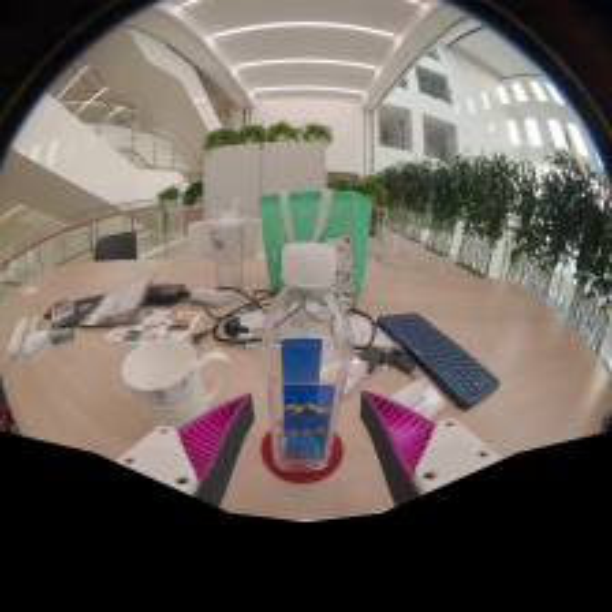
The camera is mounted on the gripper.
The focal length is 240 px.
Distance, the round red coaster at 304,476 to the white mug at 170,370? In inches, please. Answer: 7.4
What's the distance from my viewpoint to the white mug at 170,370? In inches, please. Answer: 9.3
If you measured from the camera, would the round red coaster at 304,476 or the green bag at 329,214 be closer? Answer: round red coaster
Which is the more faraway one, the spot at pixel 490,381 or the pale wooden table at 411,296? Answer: pale wooden table at 411,296
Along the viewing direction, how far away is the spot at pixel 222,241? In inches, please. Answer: 22.0
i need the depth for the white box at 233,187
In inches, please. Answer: 104.2
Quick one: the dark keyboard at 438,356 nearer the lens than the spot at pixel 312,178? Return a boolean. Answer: True
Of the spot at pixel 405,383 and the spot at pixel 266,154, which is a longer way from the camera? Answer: spot at pixel 266,154
